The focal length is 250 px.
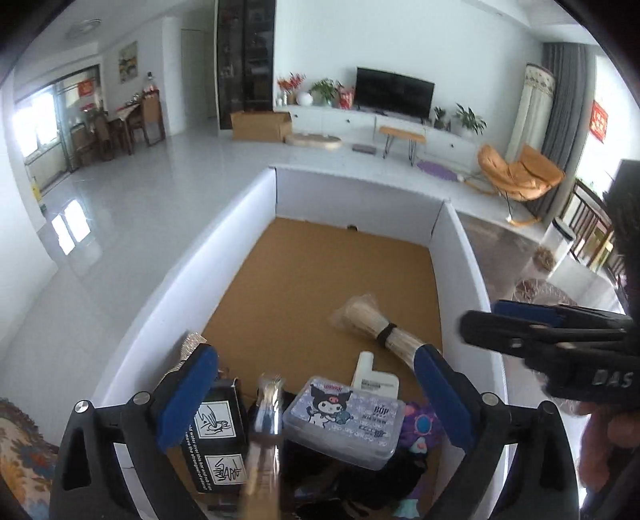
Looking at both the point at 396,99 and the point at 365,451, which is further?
the point at 396,99

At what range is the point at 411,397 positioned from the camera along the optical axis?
0.761ft

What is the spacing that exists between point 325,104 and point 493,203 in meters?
2.093

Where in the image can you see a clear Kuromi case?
(344, 415)

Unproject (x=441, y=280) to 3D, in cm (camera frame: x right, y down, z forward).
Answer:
(18.6, 0.6, 32.6)

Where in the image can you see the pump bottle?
[265, 431]

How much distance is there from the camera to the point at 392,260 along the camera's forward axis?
1.253 feet

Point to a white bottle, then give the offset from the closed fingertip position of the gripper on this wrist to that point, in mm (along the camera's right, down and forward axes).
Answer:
[371,379], offset (56, 67, 92)

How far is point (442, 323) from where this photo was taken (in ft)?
0.961

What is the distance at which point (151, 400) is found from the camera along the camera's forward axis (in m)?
0.066

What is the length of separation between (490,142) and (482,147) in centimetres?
77.7

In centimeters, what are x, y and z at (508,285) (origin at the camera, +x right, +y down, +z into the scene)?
(38.2, 1.9, 37.4)

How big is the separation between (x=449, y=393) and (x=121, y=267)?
1.734m

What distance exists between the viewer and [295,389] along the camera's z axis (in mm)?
243

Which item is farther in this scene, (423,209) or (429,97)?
(429,97)

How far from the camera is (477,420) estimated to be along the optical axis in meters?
0.062

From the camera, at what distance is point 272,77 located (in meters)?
2.166

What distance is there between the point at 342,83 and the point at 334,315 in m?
2.911

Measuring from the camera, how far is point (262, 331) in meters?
0.288

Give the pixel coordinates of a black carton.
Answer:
(217, 431)

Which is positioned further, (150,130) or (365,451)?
(150,130)

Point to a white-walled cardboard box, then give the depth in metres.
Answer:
(241, 225), 0.327 metres
